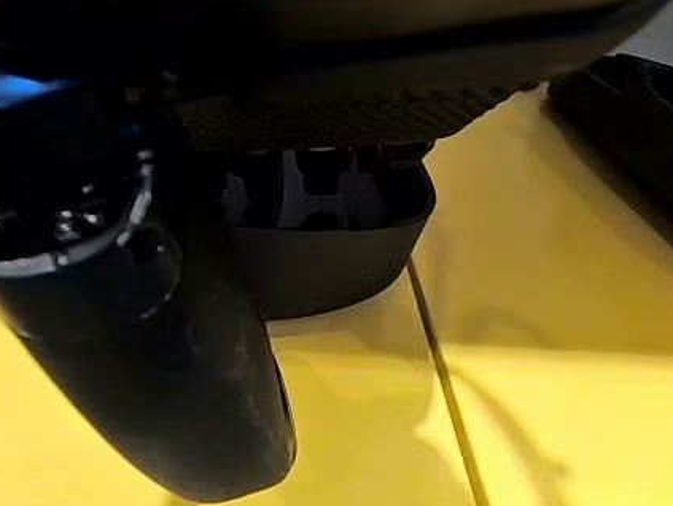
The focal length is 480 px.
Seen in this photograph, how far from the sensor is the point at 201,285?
2.57 inches

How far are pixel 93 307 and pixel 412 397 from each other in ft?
0.362

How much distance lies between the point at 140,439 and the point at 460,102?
0.220ft

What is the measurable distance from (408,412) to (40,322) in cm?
11.0

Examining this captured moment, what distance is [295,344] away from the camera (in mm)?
155

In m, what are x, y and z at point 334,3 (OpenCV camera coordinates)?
(0.000, -0.026, 0.056)

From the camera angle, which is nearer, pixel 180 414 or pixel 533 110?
pixel 180 414

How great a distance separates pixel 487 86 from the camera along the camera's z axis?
6.5 centimetres

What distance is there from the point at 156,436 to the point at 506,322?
0.481ft

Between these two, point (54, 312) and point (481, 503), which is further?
point (481, 503)

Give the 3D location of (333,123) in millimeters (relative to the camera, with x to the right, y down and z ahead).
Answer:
(-1, -21, 84)

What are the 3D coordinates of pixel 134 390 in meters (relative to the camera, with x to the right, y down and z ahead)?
(-0.030, 0.020, 0.066)

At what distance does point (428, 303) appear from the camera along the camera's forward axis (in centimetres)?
18.5

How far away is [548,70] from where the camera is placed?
0.193ft

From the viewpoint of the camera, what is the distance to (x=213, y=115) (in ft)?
0.244

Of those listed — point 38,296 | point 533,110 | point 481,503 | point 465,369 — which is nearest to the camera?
point 38,296

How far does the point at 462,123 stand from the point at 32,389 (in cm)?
13.0

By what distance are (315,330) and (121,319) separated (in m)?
0.105

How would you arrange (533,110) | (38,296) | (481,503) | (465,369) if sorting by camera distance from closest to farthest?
(38,296) → (481,503) → (465,369) → (533,110)

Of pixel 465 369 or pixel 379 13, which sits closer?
pixel 379 13

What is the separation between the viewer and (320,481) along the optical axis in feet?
0.393

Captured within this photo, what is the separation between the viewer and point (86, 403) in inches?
2.53

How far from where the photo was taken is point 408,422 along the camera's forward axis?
13.9 cm
